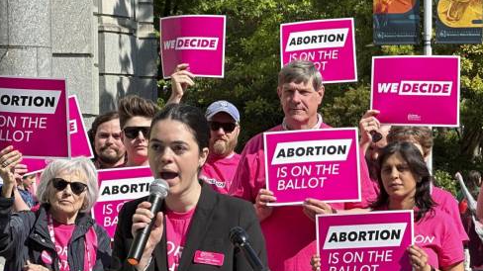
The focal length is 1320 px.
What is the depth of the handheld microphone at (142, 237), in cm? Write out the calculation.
Edges: (162, 180), (128, 262)
Actual size across the line of sight ≈ 29.0 cm
Size in pixels = sqrt((162 - 128)^2 + (262 - 180)^2) = 89 px
Distance = focal length * actual size / size in pixels = 1320 * 29.0 / 89 = 430.1 cm
